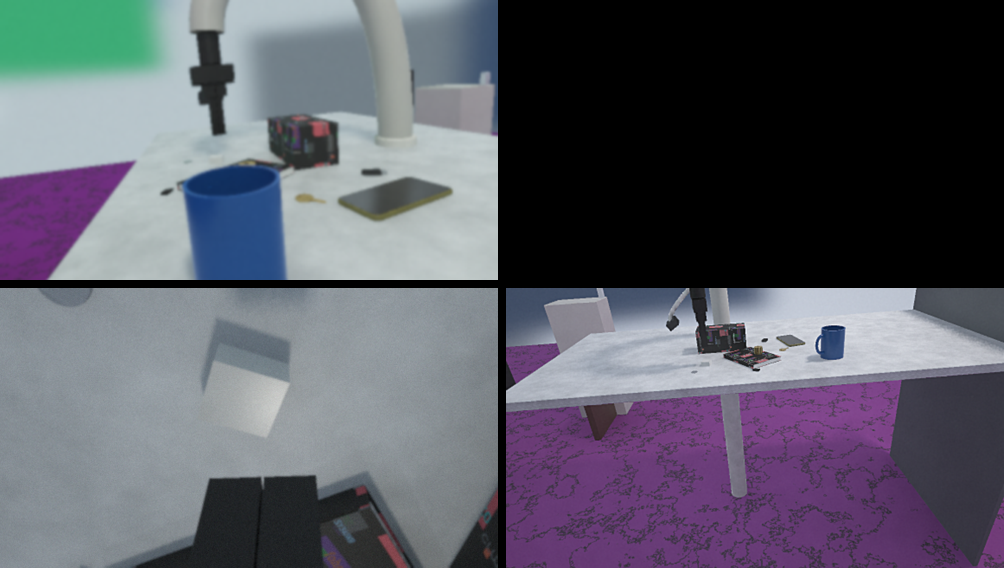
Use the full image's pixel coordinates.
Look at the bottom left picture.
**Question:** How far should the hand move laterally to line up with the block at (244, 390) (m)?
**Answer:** left: 0.01 m

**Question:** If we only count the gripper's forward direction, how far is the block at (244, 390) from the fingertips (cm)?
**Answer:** 5 cm

